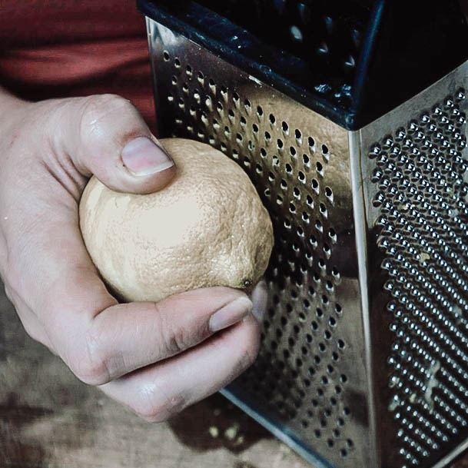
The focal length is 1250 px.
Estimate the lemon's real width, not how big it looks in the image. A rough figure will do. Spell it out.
sixty-seven millimetres
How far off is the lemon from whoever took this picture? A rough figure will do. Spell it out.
four hundred forty-six millimetres
